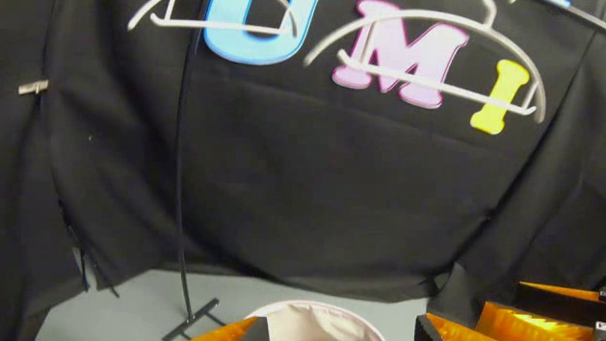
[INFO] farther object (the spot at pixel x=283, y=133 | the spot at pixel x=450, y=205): the spot at pixel x=450, y=205
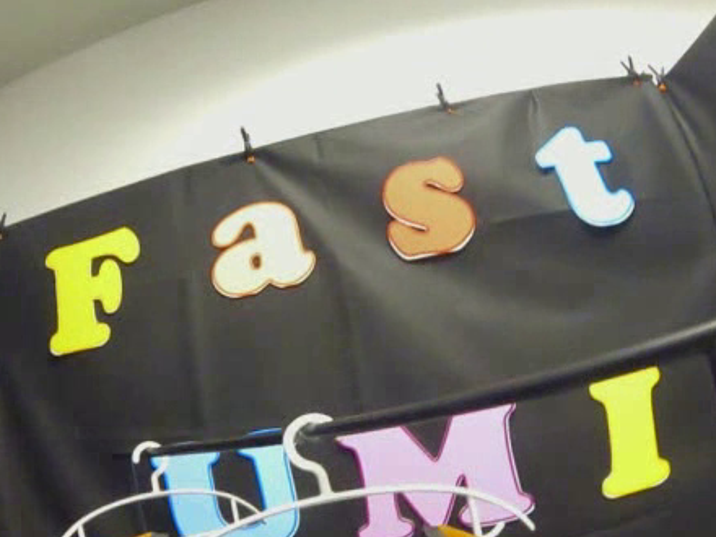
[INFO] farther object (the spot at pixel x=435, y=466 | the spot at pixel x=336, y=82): the spot at pixel x=336, y=82
